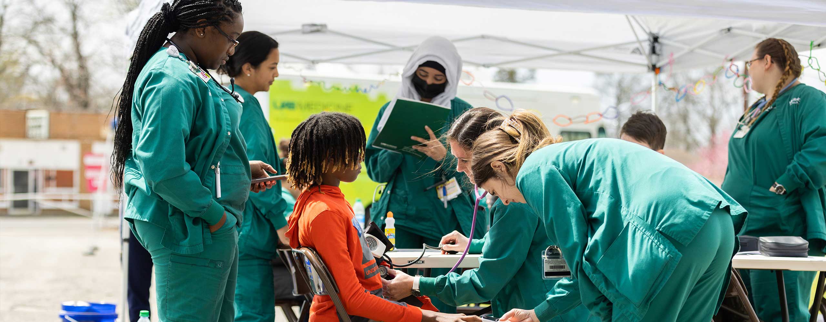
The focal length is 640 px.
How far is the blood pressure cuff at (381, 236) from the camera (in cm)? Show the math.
Edge pixels: (367, 225), (393, 248)
Physical span ≈ 13.6 cm
Span in the image = √((393 - 367)² + (248 - 225)²) = 35 px
Distance from the camera = focal length × physical span / span in the image = 640 × 13.6 / 35 = 248.7 cm
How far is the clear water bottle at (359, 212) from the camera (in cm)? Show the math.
Edge pixels: (356, 198), (364, 225)
Physical span ≈ 19.9 cm
Span in the image = √((364 - 356)² + (225 - 198)²) = 28 px
Distance from the camera = focal length × physical span / span in the image = 640 × 19.9 / 28 = 454.9 cm
